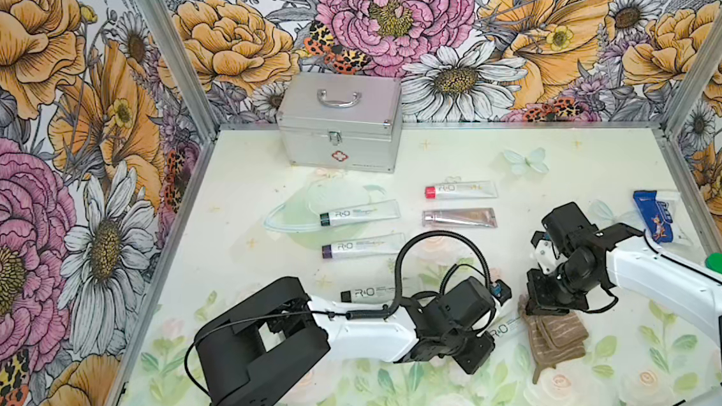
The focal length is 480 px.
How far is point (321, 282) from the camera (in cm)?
96.6
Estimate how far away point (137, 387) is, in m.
0.843
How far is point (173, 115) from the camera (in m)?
1.112
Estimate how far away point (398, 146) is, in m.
1.197
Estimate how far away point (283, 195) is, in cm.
110.5
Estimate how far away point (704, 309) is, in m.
0.506
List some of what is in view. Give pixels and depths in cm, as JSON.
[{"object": "metallic pink toothpaste tube", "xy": [479, 217], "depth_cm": 105.6}, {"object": "dark green cap toothpaste tube", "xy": [373, 211], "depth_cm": 105.7}, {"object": "blue bandage packet", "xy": [657, 214], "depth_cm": 102.7}, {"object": "pink cap toothpaste tube", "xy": [469, 190], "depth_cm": 109.2}]
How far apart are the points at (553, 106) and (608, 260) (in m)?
0.675
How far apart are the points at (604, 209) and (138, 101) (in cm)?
100.4
